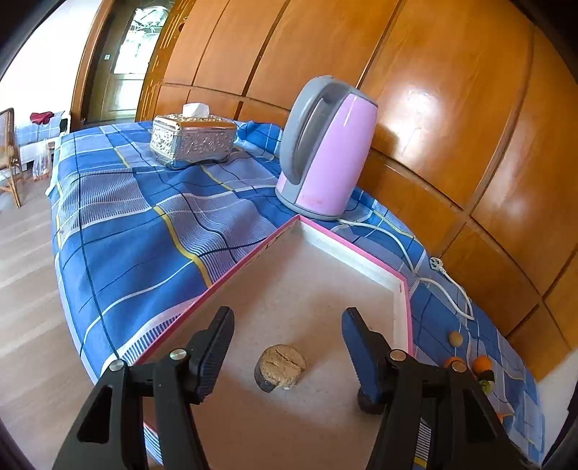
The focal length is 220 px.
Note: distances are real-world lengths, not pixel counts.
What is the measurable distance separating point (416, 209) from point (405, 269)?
0.21 meters

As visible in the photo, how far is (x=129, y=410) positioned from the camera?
0.04m

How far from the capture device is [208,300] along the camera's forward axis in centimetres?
16.5

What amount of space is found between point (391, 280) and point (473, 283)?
14.34 inches

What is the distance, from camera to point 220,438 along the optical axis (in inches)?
3.98

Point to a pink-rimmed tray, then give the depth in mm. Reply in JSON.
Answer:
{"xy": [346, 246], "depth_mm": 308}

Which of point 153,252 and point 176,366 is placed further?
point 153,252

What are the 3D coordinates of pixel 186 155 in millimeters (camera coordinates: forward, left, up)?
(383, 200, 194)

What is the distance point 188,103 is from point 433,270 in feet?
3.72

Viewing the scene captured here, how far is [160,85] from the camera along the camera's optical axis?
33.65 inches

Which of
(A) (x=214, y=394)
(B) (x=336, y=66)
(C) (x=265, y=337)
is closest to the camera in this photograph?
(A) (x=214, y=394)

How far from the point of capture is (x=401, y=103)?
39.7cm

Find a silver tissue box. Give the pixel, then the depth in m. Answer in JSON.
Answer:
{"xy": [192, 140], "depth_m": 0.368}

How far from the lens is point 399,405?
1.96 inches

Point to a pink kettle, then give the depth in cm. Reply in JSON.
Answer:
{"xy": [325, 152], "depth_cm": 32.6}

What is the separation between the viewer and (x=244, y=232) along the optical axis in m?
0.28

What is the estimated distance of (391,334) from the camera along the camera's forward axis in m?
0.23

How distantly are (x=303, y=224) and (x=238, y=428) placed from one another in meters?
0.27

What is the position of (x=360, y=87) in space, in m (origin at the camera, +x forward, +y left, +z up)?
(0.435, -0.190, 0.425)

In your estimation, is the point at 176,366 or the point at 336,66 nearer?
the point at 176,366
